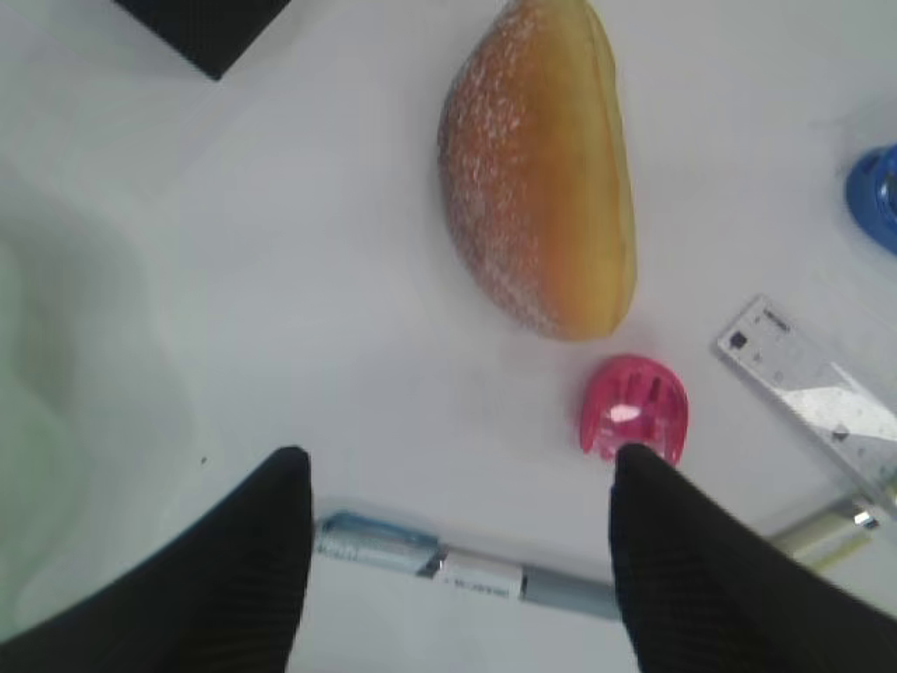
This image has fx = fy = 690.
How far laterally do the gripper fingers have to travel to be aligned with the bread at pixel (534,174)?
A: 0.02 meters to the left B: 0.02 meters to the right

B

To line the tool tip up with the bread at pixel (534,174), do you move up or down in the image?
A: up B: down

A

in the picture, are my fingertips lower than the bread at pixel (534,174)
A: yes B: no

A

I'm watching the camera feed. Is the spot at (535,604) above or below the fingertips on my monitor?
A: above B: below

B

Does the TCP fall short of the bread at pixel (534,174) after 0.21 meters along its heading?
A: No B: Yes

A

